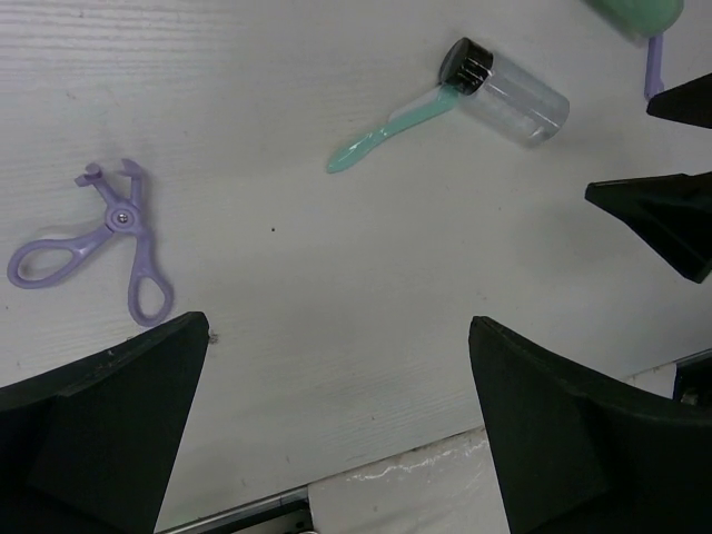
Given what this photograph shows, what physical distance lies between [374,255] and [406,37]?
0.14 meters

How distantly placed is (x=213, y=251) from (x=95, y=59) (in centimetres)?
12.0

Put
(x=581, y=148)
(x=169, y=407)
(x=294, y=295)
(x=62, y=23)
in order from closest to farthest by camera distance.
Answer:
(x=169, y=407)
(x=62, y=23)
(x=294, y=295)
(x=581, y=148)

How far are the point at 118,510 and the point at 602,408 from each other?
100mm

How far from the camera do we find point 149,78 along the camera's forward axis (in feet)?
0.78

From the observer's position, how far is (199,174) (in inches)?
10.21

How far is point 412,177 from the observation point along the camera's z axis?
0.31m

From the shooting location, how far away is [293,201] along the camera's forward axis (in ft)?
0.93

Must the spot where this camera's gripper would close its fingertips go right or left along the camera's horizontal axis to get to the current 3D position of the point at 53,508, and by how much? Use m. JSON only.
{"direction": "left", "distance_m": 0.047}

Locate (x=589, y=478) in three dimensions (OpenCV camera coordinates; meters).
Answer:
(0.040, 0.035, 0.073)

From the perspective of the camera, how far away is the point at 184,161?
0.26 m

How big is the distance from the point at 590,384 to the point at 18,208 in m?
0.28

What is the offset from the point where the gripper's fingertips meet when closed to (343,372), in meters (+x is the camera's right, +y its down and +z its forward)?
(-0.001, 0.057, 0.176)

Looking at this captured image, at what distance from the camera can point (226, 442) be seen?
0.31 meters

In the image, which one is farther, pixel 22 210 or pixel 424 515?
pixel 424 515

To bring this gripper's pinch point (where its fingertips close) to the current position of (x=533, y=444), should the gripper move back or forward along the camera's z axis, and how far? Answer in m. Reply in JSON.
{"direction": "back", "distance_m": 0.053}

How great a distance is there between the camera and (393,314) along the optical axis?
1.075 ft

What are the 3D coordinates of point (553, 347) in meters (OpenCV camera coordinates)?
(0.183, 0.067, 0.393)

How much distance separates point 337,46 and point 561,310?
287 millimetres

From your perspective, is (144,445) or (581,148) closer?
(144,445)

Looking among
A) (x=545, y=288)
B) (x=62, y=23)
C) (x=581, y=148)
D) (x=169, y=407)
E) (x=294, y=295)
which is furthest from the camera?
(x=545, y=288)

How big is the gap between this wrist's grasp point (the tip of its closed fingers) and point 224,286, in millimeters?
152

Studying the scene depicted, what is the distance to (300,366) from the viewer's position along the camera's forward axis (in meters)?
0.31

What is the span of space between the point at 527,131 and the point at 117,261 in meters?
0.29

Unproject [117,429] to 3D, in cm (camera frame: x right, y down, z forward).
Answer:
(-5.1, 3.4, 9.4)

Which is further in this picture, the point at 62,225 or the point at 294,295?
the point at 294,295

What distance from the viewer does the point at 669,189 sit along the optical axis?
0.21m
